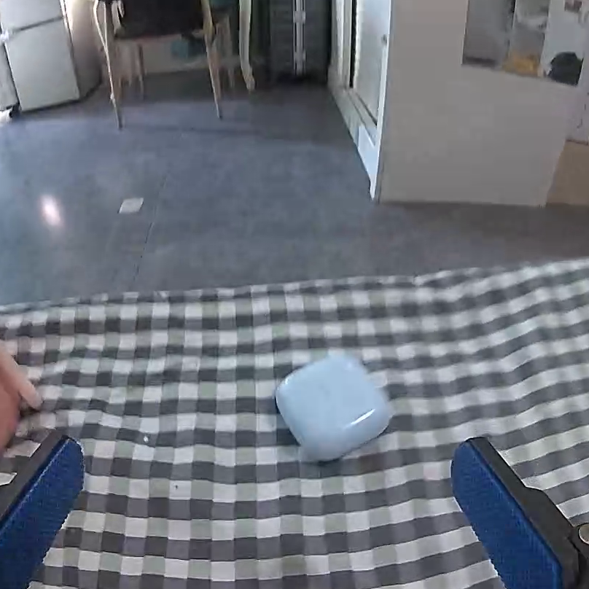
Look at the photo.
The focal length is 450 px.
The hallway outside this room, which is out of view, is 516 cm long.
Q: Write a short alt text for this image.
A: A gripper reaches toward a small pale item on gingham fabric indoors.
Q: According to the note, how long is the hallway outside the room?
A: 516 cm
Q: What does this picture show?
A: A glossy, rounded pale blue object sits on a checked cloth between two blue-padded gripper fingers, with a grey-floored room behind it.
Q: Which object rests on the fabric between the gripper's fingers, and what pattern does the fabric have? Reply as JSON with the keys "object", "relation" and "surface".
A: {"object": "rounded light blue object", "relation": "on", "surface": "black and white checked cloth"}
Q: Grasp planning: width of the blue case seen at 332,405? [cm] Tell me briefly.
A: My estimate is 4.9 cm.
